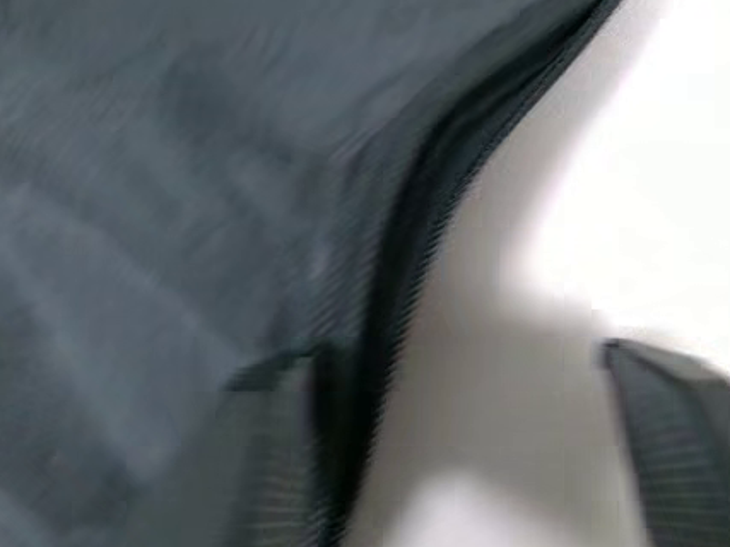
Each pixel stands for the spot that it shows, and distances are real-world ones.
The segment joining the spot at pixel (53,351) and the spot at pixel (729,151) has a length of 5 inches.
Of the spot at pixel (166,53) and the spot at pixel (647,470), the camera is closer to the spot at pixel (647,470).
The spot at pixel (729,151) lies at roughly 5 inches from the camera.
Between the spot at pixel (53,351) and the spot at pixel (621,421), the one lying at greater depth is the spot at pixel (53,351).
